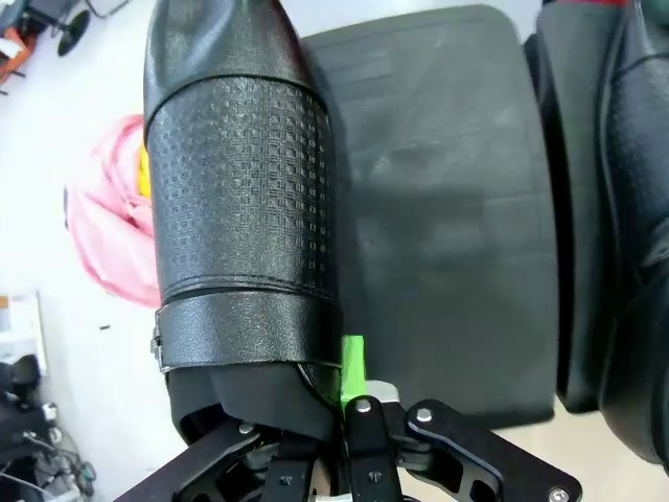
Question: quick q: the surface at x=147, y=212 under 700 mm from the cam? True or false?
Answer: true

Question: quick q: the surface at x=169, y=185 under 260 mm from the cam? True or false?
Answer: true

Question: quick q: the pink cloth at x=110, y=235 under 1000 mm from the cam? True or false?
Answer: true

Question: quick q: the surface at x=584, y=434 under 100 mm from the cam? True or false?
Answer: false

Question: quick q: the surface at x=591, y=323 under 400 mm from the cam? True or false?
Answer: true

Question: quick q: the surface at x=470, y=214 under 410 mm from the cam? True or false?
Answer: true

